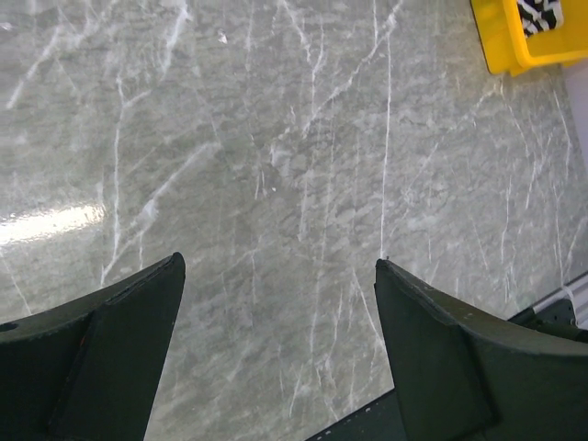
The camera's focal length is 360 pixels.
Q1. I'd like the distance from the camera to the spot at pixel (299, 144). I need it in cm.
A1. Around 38.6cm.

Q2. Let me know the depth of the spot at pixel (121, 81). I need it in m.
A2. Around 0.316m.

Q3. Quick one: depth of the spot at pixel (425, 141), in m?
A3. Around 0.466m.

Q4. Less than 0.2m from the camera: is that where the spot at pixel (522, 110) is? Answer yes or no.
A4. No.

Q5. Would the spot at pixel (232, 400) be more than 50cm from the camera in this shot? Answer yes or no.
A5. No.

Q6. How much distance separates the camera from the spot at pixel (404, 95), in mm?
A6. Around 457mm.

